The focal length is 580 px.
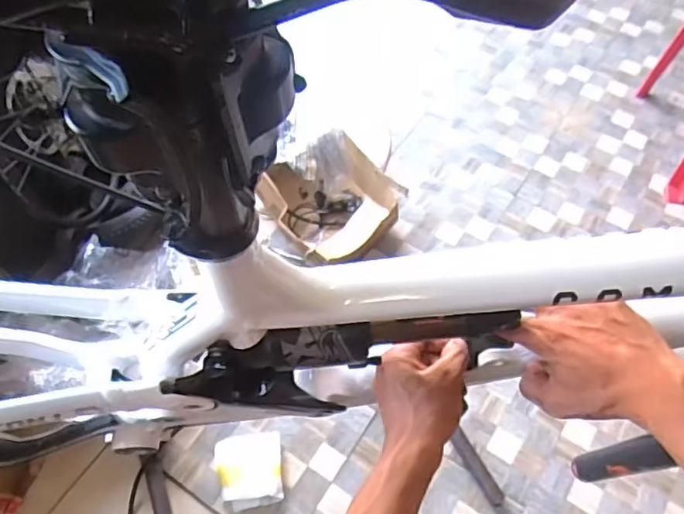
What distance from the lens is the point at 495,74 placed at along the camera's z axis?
2019mm

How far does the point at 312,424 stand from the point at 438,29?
1.520 m

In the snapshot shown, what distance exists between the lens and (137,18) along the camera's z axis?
0.156 m

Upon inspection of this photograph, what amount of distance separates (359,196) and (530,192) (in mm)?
517

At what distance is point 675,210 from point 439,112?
0.783 meters

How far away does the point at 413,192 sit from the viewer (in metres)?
1.771

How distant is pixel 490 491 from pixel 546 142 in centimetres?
110.7

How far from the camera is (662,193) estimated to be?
1.755m

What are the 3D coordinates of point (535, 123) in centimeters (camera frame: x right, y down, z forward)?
(63.5, -43.9, 189.9)

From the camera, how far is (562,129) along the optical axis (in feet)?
6.178

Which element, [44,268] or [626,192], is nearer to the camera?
[44,268]

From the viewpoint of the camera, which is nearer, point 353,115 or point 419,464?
point 419,464

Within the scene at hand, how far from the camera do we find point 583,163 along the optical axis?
1808mm

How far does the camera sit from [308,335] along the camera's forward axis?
0.453 metres

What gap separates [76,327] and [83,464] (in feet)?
1.054

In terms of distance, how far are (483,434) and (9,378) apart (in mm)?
1115

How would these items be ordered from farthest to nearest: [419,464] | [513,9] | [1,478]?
[1,478] > [419,464] > [513,9]

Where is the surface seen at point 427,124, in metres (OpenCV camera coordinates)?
(0.281, -0.436, 1.897)

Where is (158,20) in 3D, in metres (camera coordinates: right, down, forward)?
(-0.051, -0.065, 0.160)

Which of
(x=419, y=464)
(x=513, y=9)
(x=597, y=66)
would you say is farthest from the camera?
(x=597, y=66)

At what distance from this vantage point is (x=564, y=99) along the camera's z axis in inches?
76.87

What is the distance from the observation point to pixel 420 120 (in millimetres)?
1901

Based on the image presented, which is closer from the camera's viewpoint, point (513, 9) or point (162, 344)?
point (513, 9)
